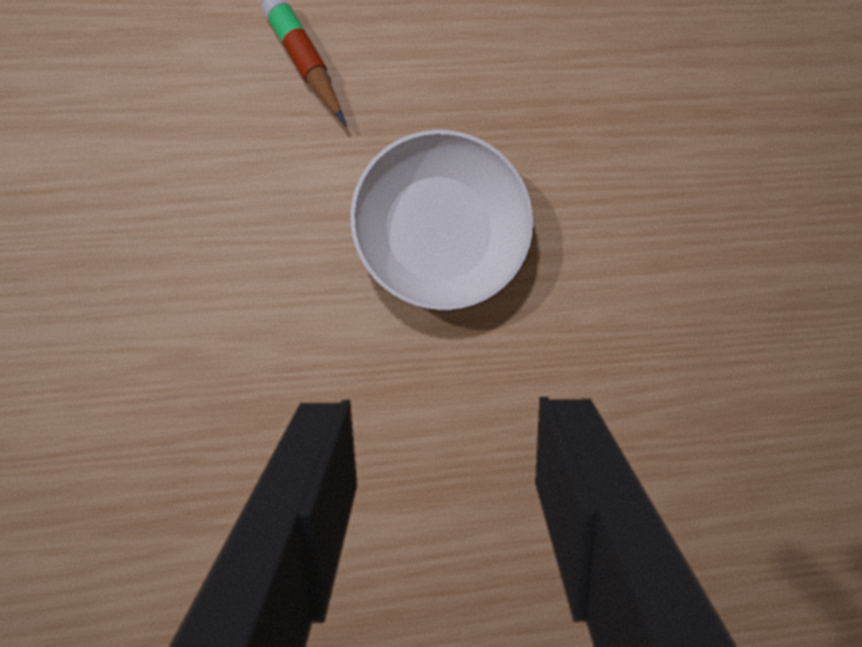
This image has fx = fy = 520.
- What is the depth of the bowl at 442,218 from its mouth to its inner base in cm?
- About 2.5 cm
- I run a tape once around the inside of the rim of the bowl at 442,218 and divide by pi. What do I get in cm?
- About 11.4 cm
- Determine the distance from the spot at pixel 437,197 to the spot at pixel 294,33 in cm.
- About 14.7 cm
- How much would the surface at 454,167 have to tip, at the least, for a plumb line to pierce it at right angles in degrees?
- About 39°
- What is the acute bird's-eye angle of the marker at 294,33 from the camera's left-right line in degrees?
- About 59°
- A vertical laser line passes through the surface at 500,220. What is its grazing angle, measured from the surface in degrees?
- About 51°
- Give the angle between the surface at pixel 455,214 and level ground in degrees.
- About 0°
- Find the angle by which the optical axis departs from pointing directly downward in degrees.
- About 7°
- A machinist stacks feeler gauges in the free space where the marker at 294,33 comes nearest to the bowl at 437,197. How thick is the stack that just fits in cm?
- About 4.1 cm
